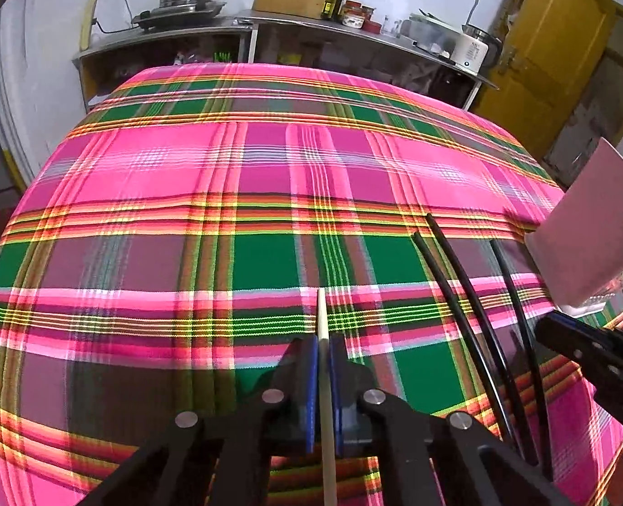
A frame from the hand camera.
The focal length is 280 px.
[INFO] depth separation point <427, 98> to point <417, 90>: 85.2 centimeters
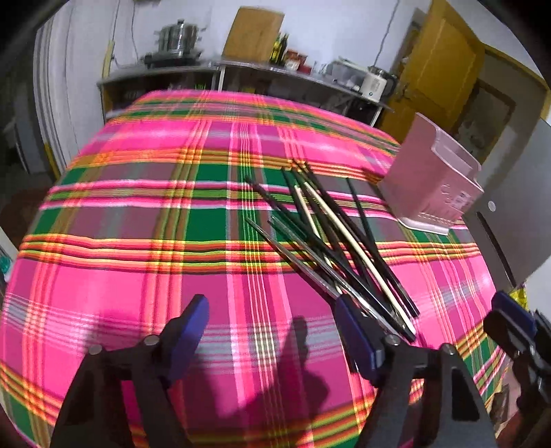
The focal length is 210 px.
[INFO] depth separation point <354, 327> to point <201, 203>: 10.4 centimeters
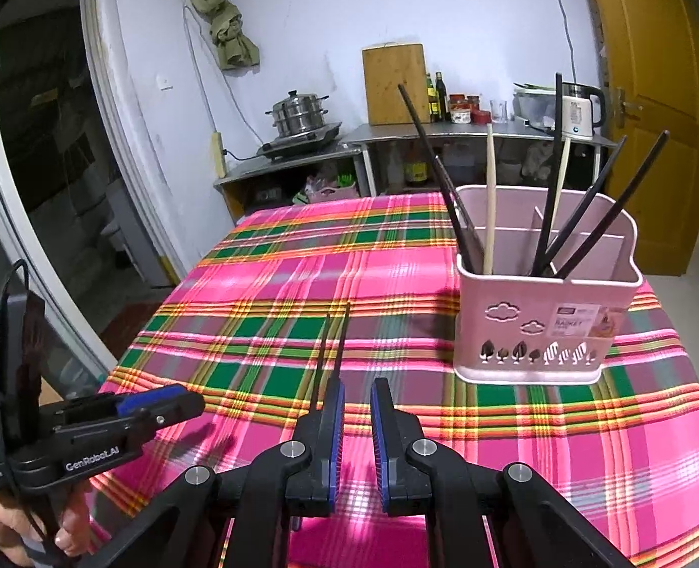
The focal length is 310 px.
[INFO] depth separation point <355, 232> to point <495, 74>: 66.6 centimeters
